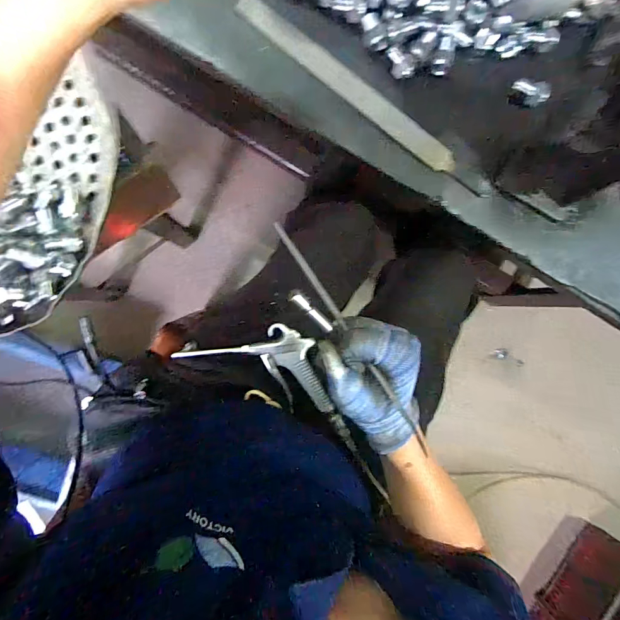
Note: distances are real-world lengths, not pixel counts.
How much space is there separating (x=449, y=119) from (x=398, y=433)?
0.334 m

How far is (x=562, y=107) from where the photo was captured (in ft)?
1.208

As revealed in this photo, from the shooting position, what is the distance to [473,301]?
0.470 m

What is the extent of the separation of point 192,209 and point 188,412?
0.616 metres

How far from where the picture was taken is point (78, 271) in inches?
15.08

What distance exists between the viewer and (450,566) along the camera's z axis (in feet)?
1.167

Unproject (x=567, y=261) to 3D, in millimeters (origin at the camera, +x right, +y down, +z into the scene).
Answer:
(282, -53, 412)

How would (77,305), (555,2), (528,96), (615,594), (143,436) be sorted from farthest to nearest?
(615,594)
(77,305)
(143,436)
(528,96)
(555,2)

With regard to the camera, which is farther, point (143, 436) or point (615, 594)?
point (615, 594)

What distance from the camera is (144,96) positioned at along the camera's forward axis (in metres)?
0.937

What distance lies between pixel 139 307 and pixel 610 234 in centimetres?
87.8

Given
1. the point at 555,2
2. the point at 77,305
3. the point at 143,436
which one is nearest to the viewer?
the point at 555,2

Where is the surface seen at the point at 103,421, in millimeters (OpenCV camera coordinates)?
(-238, 128, 432)

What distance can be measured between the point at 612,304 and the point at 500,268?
0.125m

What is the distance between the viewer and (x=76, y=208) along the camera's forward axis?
38.4cm

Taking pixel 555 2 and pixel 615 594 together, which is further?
pixel 615 594

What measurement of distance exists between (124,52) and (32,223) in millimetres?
634

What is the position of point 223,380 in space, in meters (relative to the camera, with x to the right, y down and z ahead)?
(-0.109, 0.089, 0.473)

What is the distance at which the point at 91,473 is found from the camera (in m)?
0.402

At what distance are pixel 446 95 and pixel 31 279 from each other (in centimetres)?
46.3

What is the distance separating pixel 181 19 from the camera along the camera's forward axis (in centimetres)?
36.1

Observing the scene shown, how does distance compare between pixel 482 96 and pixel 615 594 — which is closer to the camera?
pixel 482 96

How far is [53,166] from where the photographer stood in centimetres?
40.2
